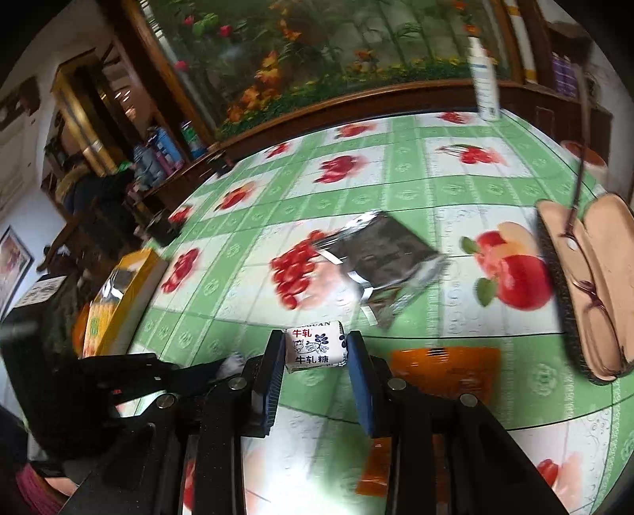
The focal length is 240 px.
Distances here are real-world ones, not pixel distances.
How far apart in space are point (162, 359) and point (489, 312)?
308mm

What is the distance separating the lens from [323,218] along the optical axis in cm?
26.8

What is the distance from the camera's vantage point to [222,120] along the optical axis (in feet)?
4.030

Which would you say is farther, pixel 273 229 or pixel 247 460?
pixel 273 229

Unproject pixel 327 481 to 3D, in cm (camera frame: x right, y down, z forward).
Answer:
(0.8, 12.0, 10.2)

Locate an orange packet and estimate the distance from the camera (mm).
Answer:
[448,367], 111 mm

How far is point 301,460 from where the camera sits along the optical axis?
0.380 ft

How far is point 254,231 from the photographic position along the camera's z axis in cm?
31.1

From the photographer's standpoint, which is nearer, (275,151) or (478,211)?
(478,211)

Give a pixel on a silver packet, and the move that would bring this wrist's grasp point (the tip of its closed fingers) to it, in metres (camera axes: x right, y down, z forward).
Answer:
(380,262), offset (0.045, -0.044, 0.034)

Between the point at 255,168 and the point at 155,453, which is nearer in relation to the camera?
the point at 155,453

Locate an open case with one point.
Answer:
(602,297)

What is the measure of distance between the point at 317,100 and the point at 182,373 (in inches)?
51.85

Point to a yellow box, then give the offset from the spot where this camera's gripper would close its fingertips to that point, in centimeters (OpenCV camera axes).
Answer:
(127, 293), offset (-27.0, -0.7, 14.6)

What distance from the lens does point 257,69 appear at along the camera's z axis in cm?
91.7

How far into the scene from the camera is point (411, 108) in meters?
0.881

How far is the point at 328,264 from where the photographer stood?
0.218 m

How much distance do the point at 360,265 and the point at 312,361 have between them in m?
0.079

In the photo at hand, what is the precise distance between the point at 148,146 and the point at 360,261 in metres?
1.947

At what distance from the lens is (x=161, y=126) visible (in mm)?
1206

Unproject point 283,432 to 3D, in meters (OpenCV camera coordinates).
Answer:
(-0.019, 0.103, 0.132)
